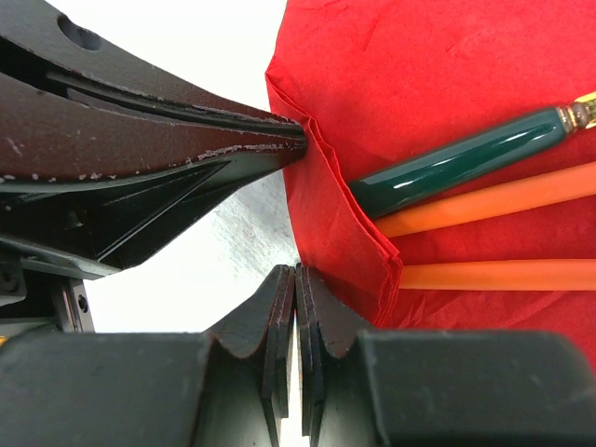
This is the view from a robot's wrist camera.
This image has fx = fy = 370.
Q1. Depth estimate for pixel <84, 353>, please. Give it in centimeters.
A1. 3.2

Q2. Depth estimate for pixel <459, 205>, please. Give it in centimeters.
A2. 11.1

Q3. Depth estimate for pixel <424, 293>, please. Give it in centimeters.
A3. 12.7

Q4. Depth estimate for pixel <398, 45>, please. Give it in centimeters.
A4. 11.5

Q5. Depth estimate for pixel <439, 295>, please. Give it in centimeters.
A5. 12.4

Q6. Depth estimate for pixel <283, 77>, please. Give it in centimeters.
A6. 14.3

